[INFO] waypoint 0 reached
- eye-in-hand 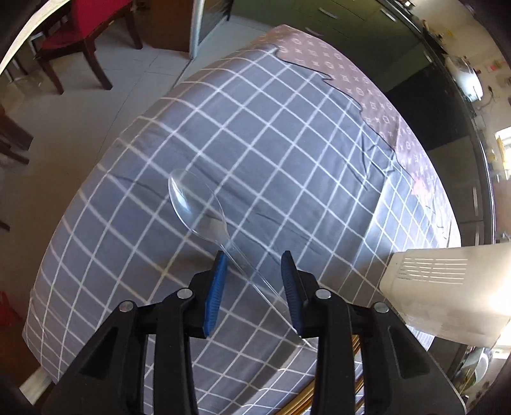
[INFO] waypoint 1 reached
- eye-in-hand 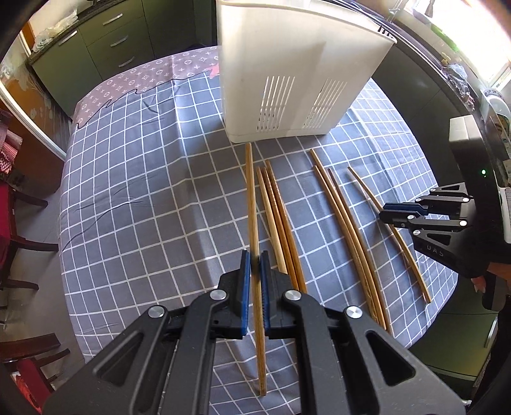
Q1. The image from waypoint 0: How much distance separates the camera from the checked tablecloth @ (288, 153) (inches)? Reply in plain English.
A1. About 5.9 inches from the camera.

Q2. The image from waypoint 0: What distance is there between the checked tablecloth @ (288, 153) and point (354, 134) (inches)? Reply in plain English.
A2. Best guess: 3.5 inches.

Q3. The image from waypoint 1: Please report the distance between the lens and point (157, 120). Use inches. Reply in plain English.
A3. Roughly 8.4 inches.

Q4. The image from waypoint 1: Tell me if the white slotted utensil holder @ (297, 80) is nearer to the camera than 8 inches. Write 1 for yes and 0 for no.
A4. 1

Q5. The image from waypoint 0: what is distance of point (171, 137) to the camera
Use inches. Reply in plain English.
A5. Somewhere near 5.0 inches.

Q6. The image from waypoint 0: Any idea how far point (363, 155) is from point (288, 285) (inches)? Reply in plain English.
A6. Estimated: 6.1 inches.

